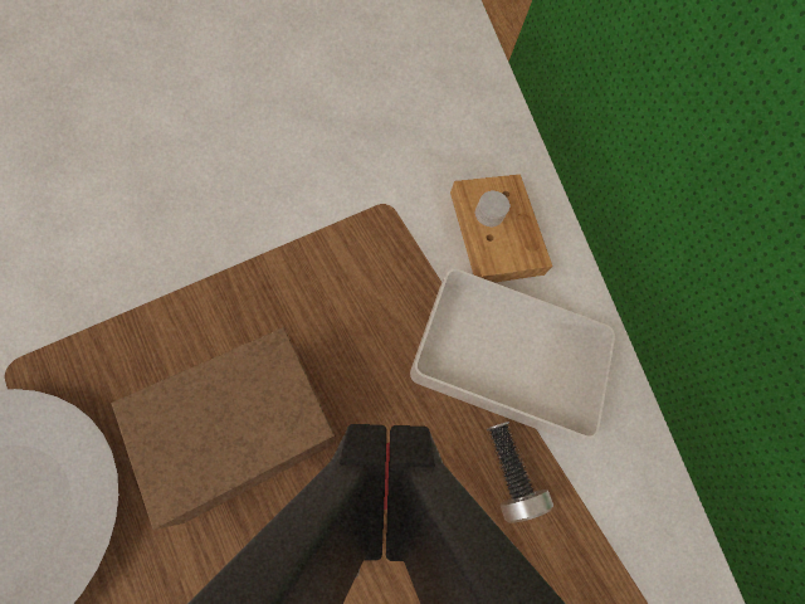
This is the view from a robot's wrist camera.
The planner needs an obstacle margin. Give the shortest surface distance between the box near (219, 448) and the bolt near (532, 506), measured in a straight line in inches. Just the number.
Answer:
4.7
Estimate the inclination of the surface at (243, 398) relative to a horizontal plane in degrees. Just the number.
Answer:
0
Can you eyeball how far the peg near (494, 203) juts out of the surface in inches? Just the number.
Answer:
0.7
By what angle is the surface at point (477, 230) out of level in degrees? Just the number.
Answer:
2
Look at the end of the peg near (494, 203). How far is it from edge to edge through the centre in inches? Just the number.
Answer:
1.1
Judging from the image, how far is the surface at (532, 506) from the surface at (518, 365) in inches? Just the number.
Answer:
4.7
